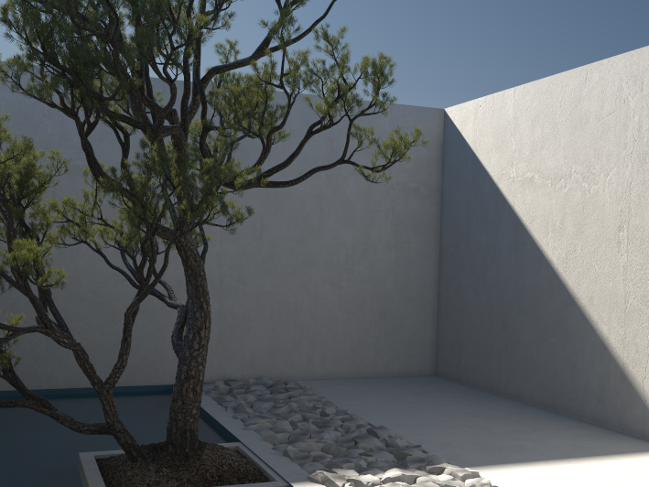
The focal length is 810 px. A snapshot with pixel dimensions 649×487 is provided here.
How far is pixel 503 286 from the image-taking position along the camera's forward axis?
724 centimetres

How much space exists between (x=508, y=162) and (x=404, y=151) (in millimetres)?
3608

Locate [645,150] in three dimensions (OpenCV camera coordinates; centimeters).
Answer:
(225, -65, 566)

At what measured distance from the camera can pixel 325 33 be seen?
3822mm

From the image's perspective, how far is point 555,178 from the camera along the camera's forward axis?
6610 millimetres

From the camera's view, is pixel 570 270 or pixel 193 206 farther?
pixel 570 270

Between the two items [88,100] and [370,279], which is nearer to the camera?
[88,100]

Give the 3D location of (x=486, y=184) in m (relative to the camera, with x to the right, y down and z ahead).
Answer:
(1.52, -0.55, 7.58)

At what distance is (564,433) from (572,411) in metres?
0.64

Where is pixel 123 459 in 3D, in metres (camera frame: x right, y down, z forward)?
(-1.13, 1.21, 4.50)

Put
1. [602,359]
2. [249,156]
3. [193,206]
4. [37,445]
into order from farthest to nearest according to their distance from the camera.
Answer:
[249,156] → [602,359] → [37,445] → [193,206]

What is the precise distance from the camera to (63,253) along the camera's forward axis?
7065mm

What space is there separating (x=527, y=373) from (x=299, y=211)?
2633mm

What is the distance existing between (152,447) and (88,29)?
7.84 ft

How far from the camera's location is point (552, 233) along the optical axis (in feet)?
21.7

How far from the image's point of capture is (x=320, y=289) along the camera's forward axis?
25.9 feet

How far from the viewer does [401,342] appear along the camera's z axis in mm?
8220

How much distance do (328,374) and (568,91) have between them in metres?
3.47

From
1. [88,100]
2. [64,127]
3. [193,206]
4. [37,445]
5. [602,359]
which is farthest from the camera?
[64,127]

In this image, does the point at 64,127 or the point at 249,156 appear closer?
the point at 64,127

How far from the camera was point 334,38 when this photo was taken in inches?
151

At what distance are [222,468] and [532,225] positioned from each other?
3.67 meters

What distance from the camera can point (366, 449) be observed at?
16.4 feet
